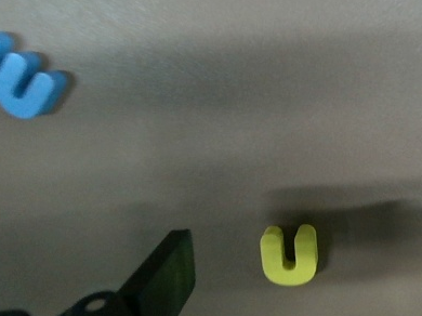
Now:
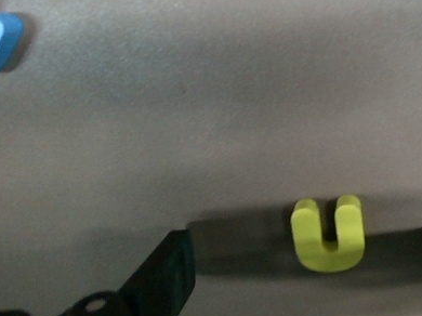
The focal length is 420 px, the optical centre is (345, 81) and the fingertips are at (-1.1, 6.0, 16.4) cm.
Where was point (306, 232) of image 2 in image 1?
[270, 253]
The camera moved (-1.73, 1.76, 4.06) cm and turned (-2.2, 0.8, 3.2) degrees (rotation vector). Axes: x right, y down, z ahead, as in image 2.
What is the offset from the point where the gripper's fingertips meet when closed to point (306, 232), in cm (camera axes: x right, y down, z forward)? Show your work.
Match in image 1: (270, 253)
Lens distortion: small
With the camera's turn undone = (270, 253) rotated by (2.2, -0.8, -3.2) degrees = (274, 239)
Parallax in x = 274 - 306 = -32 px
Pixels from centre = 274 - 345 = -71 px
Depth = (focal length * move right - pixels from centre * move ahead) / parallax = (420 * (-1.73) - (-71) * 4.06) / (-32) = (-726.6 - (-288.26)) / (-32) = -438.34 / (-32) = 13.7 cm
Right of the camera = (x - centre x) * depth / focal length = (306 - 345) * 13.7 / 420 = -1.3 cm
Down from the camera = (y - centre y) * depth / focal length = (232 - 81) * 13.7 / 420 = 4.9 cm
From the fingertips = (right, down, depth) - fingertips = (-1.3, 4.9, 13.7) - (-1.1, 6.0, 16.4) = (-0.2, -1.1, -2.7) cm
Between the fingers? maybe
